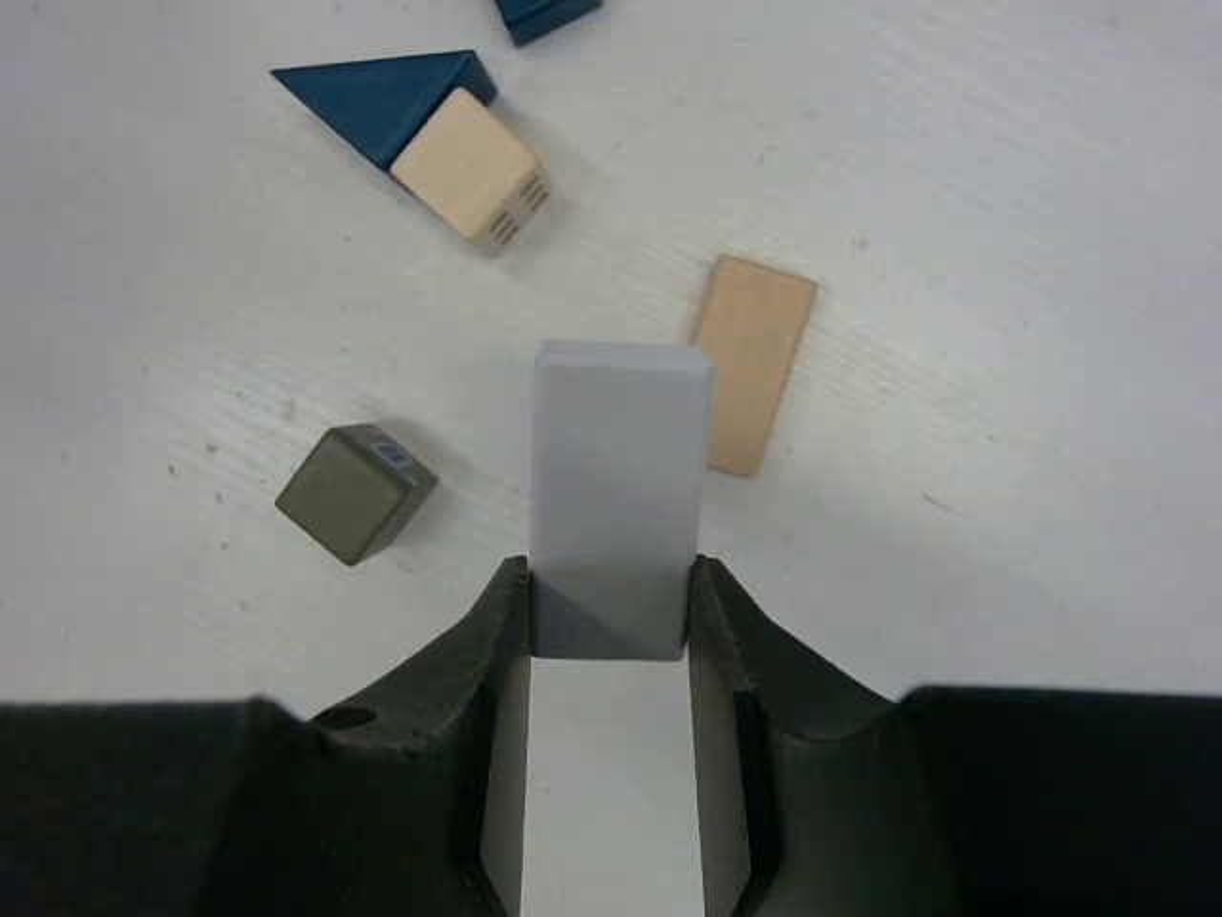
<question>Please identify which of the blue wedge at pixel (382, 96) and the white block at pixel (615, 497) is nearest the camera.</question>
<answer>The white block.</answer>
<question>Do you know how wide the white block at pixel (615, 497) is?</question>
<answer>About 2.8 centimetres.</answer>
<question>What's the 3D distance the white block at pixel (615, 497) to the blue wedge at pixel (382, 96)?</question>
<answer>About 14.0 centimetres.</answer>
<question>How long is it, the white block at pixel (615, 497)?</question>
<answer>About 5.7 centimetres.</answer>
